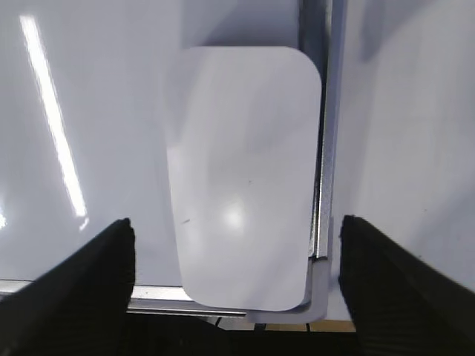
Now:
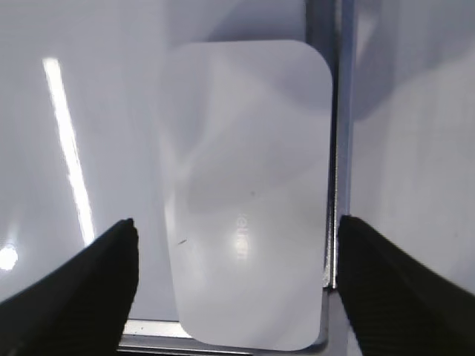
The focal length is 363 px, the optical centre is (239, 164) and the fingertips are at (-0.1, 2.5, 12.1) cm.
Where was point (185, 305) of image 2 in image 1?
[188, 273]
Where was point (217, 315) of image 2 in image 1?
[216, 282]
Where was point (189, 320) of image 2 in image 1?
[191, 287]
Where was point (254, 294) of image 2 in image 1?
[247, 264]
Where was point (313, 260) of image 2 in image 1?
[300, 235]
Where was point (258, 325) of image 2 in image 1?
[250, 290]
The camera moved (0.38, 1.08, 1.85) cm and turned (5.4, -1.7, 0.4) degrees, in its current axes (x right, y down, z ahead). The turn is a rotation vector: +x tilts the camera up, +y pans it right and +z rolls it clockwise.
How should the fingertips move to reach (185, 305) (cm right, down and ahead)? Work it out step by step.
In image 1: (188, 273)
Lens distortion: small
Without the rotation = (188, 273) rotated by (-5.4, 1.7, -0.4) degrees = (198, 311)
Parallax in x = 198 - 185 = 13 px
Pixels from centre = 198 - 239 = -41 px
Depth = (focal length * move right - pixels from centre * move ahead) / parallax = (363 * 0.38 - (-41) * 1.85) / 13 = (137.94 - (-75.85)) / 13 = 213.79 / 13 = 16.4 cm
Right of the camera = (x - centre x) * depth / focal length = (185 - 239) * 16.4 / 363 = -2.4 cm
Down from the camera = (y - centre y) * depth / focal length = (305 - 164) * 16.4 / 363 = 6.4 cm
Offset = (right, down, depth) - fingertips = (-2.4, 6.4, 16.4) - (-0.1, 2.5, 12.1) = (-2.3, 3.9, 4.3) cm
Would closing now pinch that exact spot? no
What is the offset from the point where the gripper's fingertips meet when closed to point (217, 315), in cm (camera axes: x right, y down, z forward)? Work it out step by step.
In image 1: (216, 282)
Lens distortion: small
Without the rotation = (216, 282) rotated by (-5.4, 1.7, -0.4) degrees = (227, 321)
Parallax in x = 227 - 217 = 10 px
Pixels from centre = 227 - 239 = -12 px
Depth = (focal length * move right - pixels from centre * move ahead) / parallax = (363 * 0.38 - (-12) * 1.85) / 10 = (137.94 - (-22.2)) / 10 = 160.14 / 10 = 16.0 cm
Right of the camera = (x - centre x) * depth / focal length = (217 - 239) * 16.0 / 363 = -1.0 cm
Down from the camera = (y - centre y) * depth / focal length = (315 - 164) * 16.0 / 363 = 6.7 cm
Offset = (right, down, depth) - fingertips = (-1.0, 6.7, 16.0) - (-0.1, 2.5, 12.1) = (-0.9, 4.2, 3.9) cm
Would closing now pinch that exact spot? no
